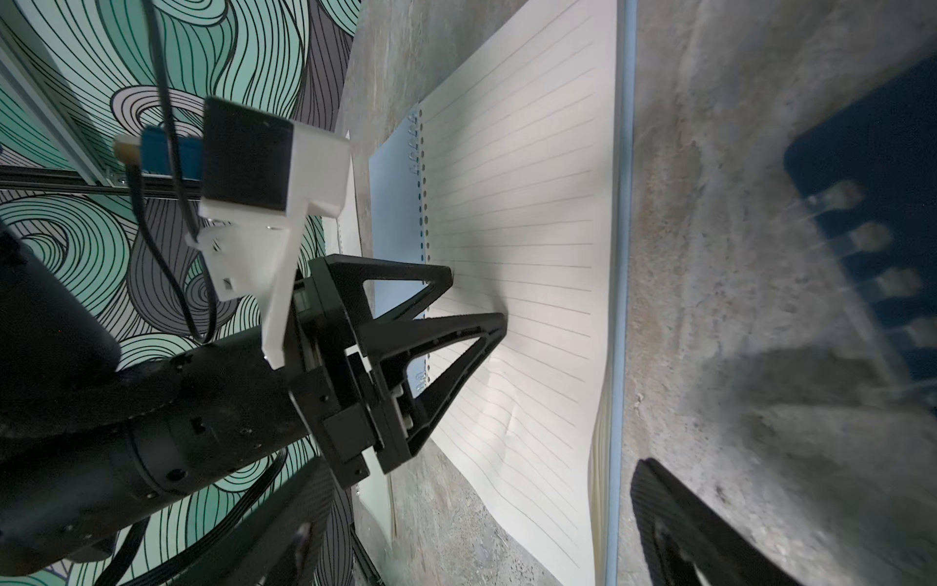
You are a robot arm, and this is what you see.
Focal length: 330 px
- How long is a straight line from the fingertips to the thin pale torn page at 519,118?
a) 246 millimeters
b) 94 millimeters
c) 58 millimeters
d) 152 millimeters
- d
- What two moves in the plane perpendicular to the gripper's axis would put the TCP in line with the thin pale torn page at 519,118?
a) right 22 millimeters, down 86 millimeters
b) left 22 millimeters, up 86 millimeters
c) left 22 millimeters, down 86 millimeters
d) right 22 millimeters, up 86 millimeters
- d
